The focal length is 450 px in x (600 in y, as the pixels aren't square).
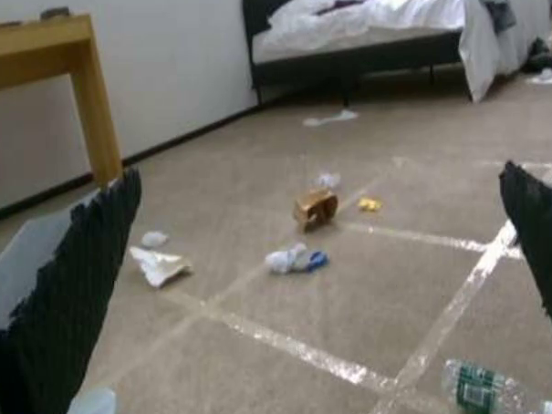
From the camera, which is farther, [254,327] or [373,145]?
[373,145]

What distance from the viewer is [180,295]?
1.385m

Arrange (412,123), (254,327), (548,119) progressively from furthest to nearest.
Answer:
(412,123), (548,119), (254,327)

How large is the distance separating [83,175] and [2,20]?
839 millimetres

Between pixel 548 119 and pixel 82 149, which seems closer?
pixel 548 119

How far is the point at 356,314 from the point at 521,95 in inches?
80.89

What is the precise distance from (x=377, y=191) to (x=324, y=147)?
816 millimetres

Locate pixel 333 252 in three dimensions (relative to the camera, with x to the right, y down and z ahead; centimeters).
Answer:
(18.3, 10.6, 140.2)

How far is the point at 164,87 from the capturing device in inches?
133.75

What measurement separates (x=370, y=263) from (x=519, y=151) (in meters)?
0.936

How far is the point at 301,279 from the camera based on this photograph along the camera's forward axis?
1.302m

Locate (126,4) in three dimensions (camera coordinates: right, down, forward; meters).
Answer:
(-1.075, -1.098, 3.175)

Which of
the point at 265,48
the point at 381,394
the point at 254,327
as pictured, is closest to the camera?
the point at 381,394

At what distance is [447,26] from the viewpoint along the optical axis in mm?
2680

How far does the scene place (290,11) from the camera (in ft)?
12.568

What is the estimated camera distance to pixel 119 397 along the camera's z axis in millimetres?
1035

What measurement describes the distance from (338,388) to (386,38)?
249.0 cm

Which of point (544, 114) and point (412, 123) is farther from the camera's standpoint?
point (412, 123)

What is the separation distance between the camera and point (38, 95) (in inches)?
110.66

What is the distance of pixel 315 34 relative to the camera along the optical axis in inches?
135.61

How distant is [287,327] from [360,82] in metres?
3.347

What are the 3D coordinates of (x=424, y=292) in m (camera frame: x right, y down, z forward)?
(0.374, 0.160, 1.108)

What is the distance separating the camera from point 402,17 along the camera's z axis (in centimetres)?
288.9
